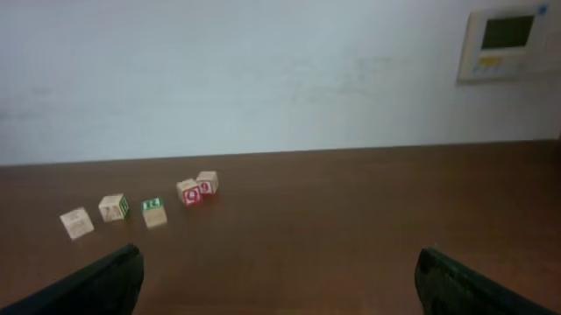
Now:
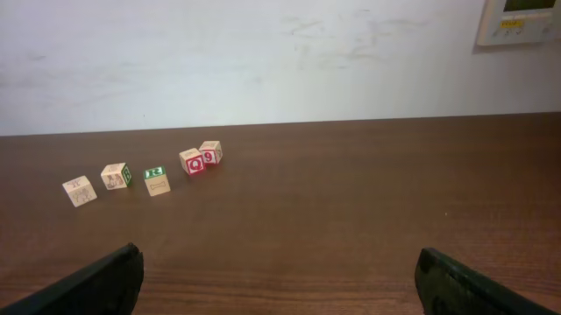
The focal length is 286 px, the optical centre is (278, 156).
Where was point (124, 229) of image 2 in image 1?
hidden
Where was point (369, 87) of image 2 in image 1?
[360, 118]
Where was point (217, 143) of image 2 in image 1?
[214, 173]
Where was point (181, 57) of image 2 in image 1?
[180, 90]
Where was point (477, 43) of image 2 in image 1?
[459, 77]
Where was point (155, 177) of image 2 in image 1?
[153, 209]
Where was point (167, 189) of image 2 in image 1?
[164, 221]
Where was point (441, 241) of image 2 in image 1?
hidden
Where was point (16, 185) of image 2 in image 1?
[12, 218]
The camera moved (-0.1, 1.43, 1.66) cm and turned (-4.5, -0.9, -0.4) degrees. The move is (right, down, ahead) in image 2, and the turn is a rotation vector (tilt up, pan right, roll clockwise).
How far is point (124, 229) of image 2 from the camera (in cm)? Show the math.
Match in image 1: hidden, so can't triangulate
Depth by eye ≈ 36.4 cm
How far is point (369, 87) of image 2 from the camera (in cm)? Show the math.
Match in image 1: (360, 118)
Lens distortion: small
With the camera's turn undone = (360, 118) rotated by (4.5, 0.9, 0.4) degrees = (366, 95)
Disparity in y = 95 - 87 = 8 px, too small to triangulate
Depth by eye ≈ 58.3 cm
